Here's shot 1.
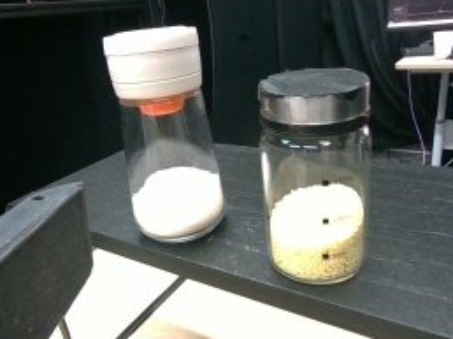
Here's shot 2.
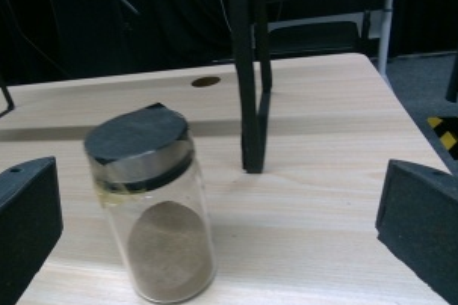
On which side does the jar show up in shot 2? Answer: Left
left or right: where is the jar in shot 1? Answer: Right
